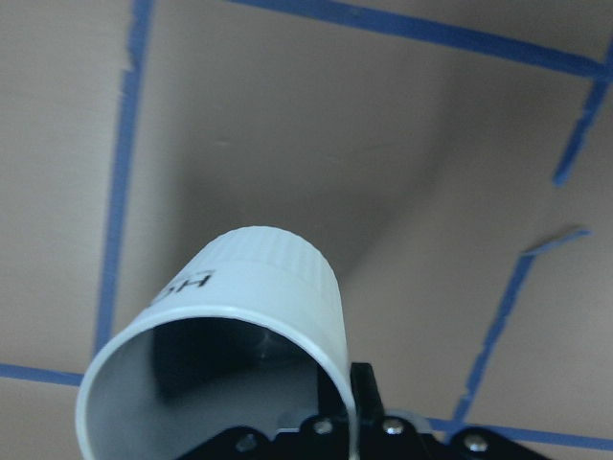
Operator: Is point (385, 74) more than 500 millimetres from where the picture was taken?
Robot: no
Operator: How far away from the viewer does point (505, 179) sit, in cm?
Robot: Estimated at 25.2 centimetres.
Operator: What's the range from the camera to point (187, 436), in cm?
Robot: Maybe 17.3 centimetres.
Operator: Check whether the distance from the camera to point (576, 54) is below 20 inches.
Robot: yes
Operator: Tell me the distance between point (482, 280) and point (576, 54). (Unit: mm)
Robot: Around 133 millimetres.
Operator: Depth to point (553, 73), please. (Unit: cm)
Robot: The depth is 23.4 centimetres.
